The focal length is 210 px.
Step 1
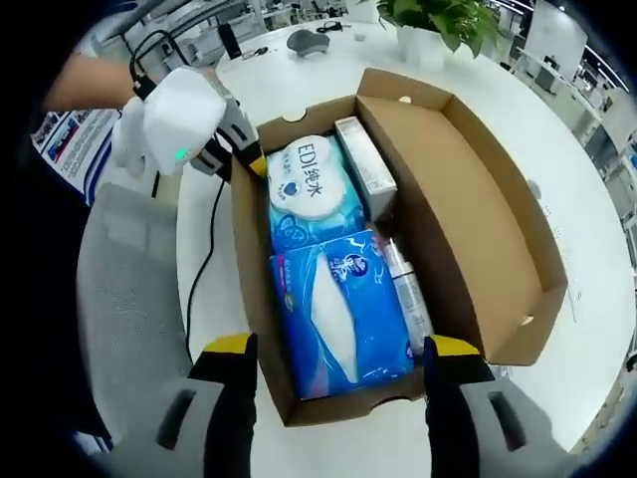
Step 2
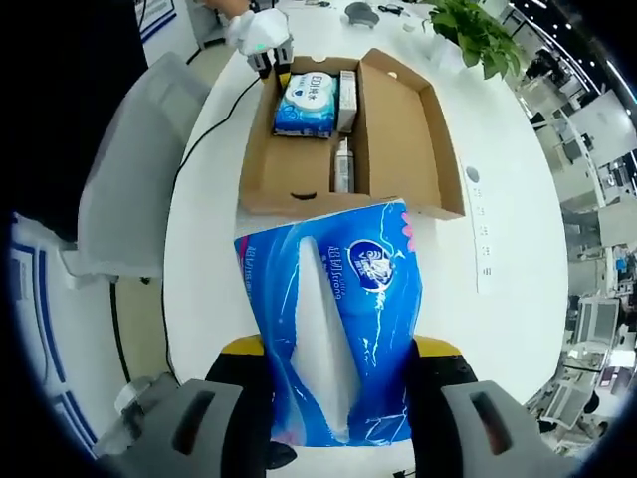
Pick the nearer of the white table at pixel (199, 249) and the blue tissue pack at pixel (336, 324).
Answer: the blue tissue pack
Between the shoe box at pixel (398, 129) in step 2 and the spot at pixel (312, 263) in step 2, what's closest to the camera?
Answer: the spot at pixel (312, 263) in step 2
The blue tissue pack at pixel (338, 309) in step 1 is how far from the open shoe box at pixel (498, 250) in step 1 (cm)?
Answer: around 15.2cm
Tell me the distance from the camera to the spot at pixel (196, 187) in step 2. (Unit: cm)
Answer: around 29.1cm
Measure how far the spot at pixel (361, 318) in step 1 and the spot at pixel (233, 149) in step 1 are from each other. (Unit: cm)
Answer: around 20.6cm
